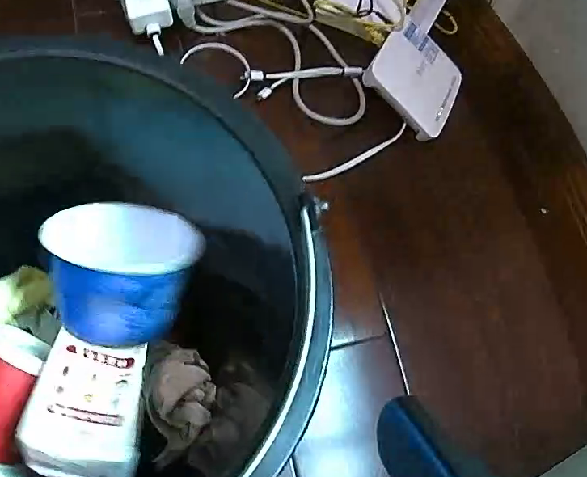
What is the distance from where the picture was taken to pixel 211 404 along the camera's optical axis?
260mm

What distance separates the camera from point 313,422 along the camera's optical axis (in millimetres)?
408

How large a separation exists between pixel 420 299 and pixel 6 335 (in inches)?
14.97

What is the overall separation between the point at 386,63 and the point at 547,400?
0.415 meters

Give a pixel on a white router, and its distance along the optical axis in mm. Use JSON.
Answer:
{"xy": [415, 79], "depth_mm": 563}

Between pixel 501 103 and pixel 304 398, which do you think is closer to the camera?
pixel 304 398

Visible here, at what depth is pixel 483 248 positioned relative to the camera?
21.16 inches

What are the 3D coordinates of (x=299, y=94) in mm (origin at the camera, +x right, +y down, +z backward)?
(11, -161, -547)

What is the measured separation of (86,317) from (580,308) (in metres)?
0.567

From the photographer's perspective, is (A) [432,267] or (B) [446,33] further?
(B) [446,33]

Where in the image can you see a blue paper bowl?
(120,281)

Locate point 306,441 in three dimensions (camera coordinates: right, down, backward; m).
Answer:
(0.017, 0.170, -0.400)

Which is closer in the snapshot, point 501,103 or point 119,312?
point 119,312

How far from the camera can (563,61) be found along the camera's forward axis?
557 mm

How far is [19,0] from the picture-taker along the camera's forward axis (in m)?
0.514

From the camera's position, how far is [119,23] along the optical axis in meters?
0.531

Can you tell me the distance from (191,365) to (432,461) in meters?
0.193

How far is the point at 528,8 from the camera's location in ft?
1.912

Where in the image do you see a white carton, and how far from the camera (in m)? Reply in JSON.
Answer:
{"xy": [88, 403], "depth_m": 0.211}

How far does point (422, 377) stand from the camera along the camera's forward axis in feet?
1.491
